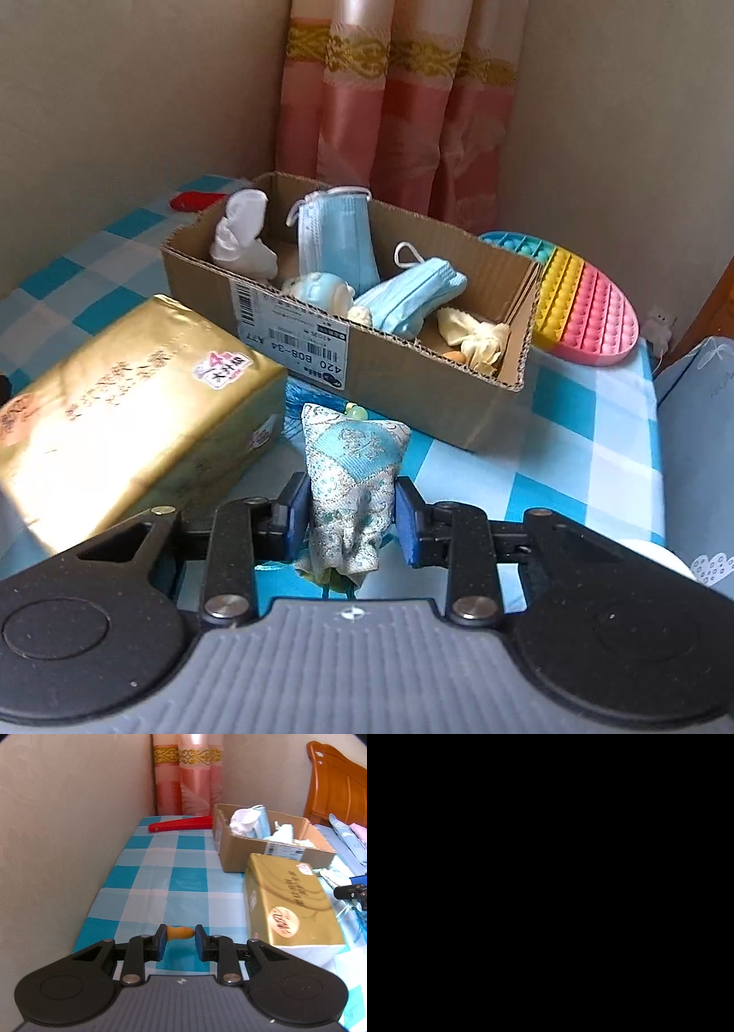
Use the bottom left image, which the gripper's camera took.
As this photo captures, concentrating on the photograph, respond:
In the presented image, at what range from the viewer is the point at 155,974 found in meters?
0.16

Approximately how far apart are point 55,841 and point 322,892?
1.000 feet

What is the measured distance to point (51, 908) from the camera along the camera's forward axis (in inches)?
5.61

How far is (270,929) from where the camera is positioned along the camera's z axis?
0.12 meters

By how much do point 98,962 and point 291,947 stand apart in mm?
132

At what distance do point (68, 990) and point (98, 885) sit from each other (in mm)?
223

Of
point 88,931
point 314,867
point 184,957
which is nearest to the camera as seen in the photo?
point 184,957

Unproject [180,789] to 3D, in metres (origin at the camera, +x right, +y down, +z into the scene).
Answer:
(-0.004, -0.333, 0.512)

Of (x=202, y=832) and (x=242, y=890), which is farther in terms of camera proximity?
(x=202, y=832)

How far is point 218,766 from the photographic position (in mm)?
475

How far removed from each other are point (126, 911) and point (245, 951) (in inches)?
6.59

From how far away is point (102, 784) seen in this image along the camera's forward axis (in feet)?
0.70

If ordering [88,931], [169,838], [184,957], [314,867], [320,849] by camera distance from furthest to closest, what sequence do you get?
1. [169,838]
2. [314,867]
3. [320,849]
4. [88,931]
5. [184,957]

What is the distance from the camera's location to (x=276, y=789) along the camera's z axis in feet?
2.89

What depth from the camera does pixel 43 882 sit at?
0.13m

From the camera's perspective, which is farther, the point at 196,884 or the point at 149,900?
the point at 196,884

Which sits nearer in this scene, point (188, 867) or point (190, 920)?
point (190, 920)

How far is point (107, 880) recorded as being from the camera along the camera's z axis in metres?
0.26

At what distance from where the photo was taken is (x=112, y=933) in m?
0.19

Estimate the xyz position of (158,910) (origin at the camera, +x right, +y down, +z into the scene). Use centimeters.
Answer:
(-2.9, 2.8, 21.7)

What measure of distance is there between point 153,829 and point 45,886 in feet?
0.94

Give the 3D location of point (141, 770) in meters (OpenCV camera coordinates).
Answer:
(-0.110, -0.320, 0.373)

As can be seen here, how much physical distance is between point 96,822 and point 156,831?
173mm
